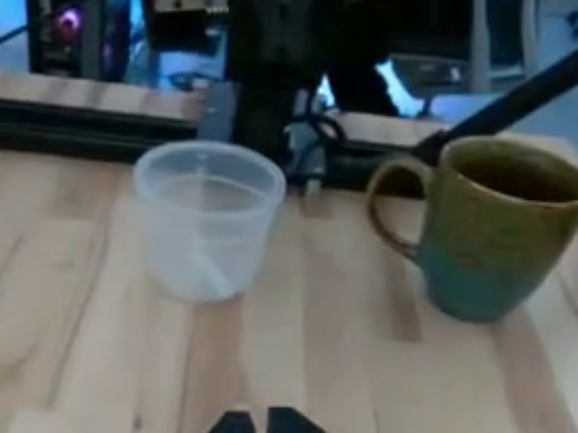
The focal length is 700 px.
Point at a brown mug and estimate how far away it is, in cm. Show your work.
Pixel: (490, 222)
Opposite edges: (415, 263), (557, 151)
Apparent size = √((557 − 415)² + (263 − 151)²) = 181 px
True size ≈ 12.8 cm
Depth = focal length × true size ÷ apparent size = 700 × 12.8 ÷ 181 = 49.5 cm
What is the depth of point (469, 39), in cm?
201.7
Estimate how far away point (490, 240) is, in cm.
46.4
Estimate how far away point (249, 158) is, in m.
0.52
